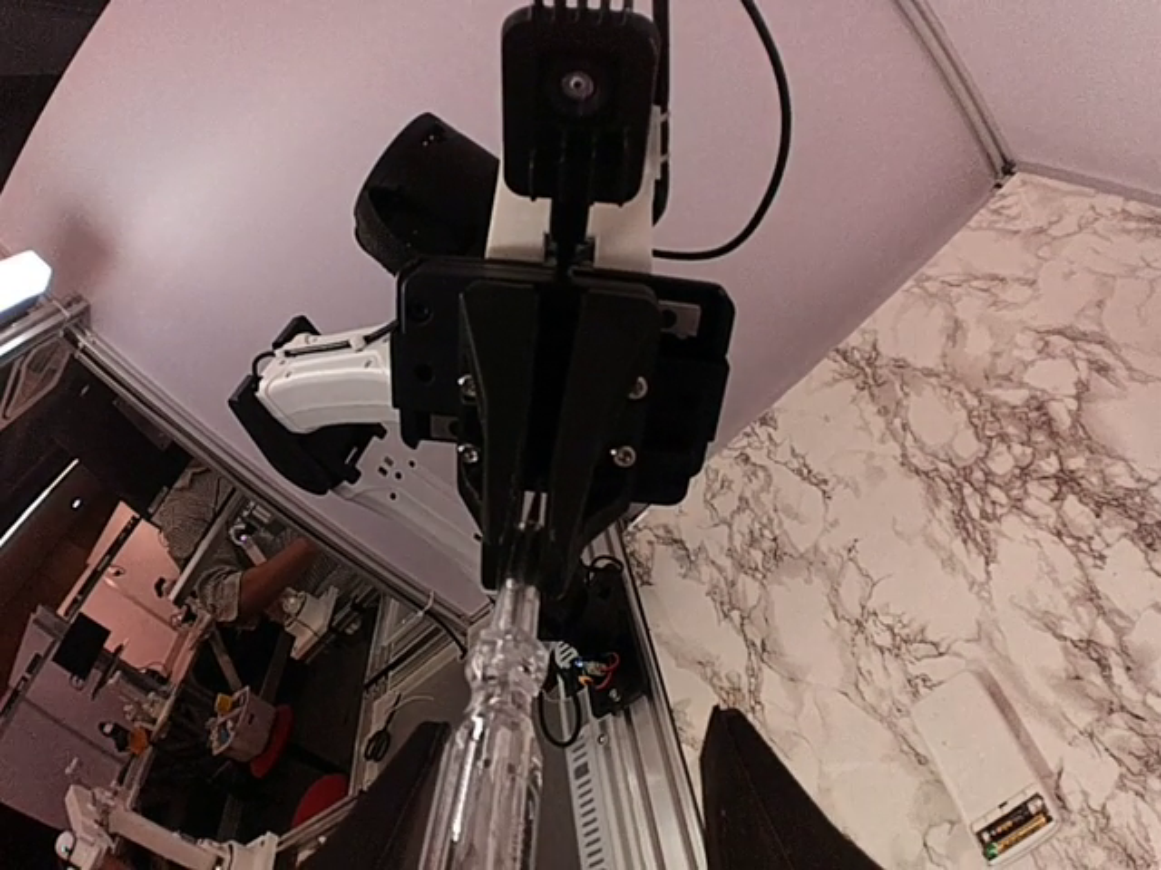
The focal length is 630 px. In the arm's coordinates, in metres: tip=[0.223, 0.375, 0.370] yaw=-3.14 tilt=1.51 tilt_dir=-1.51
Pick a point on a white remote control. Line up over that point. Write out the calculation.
White remote control: pixel (1005, 805)
Where the gripper would land: (579, 743)
Error right in the image ≈ 0.034 m
Error up in the image ≈ 0.052 m (as if seen from straight overhead; perspective puts the point's pixel below the landing spot)
Image right, in the arm's axes = (cos(yaw), sin(yaw)) = (cos(-3.14), sin(-3.14)) = (-1.000, -0.002)
Image up, in the arm's axes = (-sin(yaw), cos(yaw)) = (0.002, -1.000)
Move = error right * image right + error up * image up = 0.034 * (-1.000, -0.002) + 0.052 * (0.002, -1.000) = (-0.034, -0.052) m
Goal = tip + move = (0.223, 0.375) + (-0.034, -0.052) = (0.189, 0.323) m
Length of the move = sqrt((-0.034)^2 + (-0.052)^2) = 0.062 m
Lined up before moving (within 0.02 m)? 0.062 >= 0.02, so no
